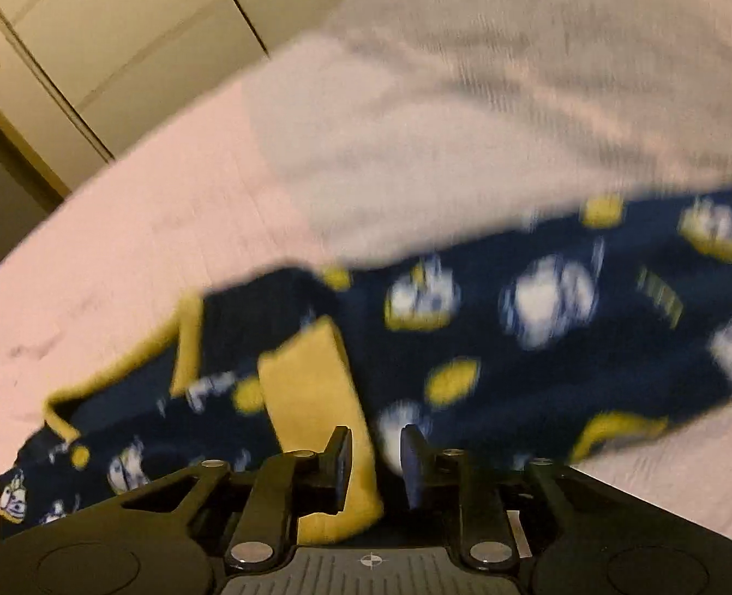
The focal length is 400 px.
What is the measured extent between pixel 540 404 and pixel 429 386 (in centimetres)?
5.9

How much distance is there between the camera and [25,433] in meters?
0.347

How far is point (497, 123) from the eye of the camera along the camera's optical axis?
0.332m

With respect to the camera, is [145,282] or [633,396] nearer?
[633,396]

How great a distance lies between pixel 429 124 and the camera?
366 millimetres

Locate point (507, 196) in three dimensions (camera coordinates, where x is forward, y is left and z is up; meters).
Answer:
(0.277, -0.102, 0.075)

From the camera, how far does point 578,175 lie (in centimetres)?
26.5

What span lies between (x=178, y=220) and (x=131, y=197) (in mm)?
216

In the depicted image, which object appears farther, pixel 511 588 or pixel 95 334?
pixel 95 334

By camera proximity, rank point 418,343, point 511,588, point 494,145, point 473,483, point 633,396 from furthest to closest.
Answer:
point 494,145 > point 418,343 > point 633,396 > point 473,483 > point 511,588

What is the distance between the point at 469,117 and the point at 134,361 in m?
0.375

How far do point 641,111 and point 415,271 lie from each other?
272mm

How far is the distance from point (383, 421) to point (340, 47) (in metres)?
0.643

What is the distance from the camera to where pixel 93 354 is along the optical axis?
1.203 feet

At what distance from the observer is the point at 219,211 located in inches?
16.32

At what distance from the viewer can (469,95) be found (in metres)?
0.373

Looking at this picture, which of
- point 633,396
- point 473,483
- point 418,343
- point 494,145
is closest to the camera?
point 473,483

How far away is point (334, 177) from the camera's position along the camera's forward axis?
0.368 meters

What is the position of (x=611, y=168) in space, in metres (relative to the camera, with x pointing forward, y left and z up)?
(0.258, -0.186, 0.102)

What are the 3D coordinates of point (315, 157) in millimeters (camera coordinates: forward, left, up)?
(403, 51, 146)

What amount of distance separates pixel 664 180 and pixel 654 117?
3.58 inches

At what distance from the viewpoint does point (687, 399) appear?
0.148 meters

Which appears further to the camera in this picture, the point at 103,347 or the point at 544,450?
the point at 103,347
